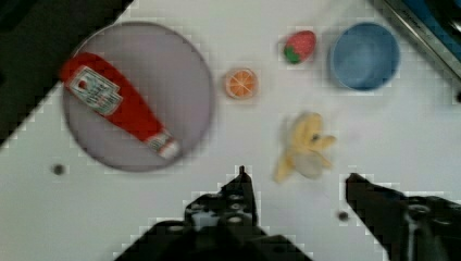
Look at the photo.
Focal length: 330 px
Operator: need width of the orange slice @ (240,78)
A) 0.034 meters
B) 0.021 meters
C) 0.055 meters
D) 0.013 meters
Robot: C
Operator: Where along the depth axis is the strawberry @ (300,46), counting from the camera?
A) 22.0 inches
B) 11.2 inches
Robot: A
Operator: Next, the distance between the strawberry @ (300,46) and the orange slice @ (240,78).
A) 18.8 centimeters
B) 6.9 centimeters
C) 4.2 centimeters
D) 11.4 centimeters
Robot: D
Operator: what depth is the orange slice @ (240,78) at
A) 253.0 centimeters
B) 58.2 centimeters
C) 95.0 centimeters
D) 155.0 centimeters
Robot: B
